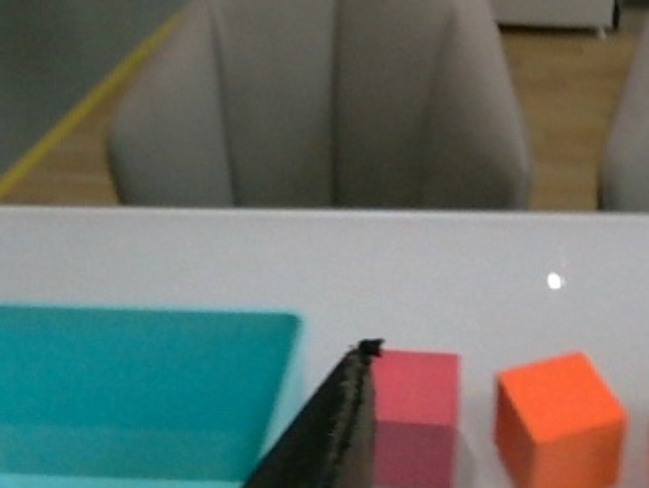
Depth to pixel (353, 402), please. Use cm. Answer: Its depth is about 8.8 centimetres.
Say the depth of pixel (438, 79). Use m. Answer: Estimated at 0.881 metres.
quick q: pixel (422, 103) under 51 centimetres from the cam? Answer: No.
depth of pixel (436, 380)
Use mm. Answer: That's 503 millimetres.
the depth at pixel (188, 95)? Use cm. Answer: Roughly 96.6 centimetres from the viewpoint.
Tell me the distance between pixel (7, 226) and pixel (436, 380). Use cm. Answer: My estimate is 52.9 centimetres.
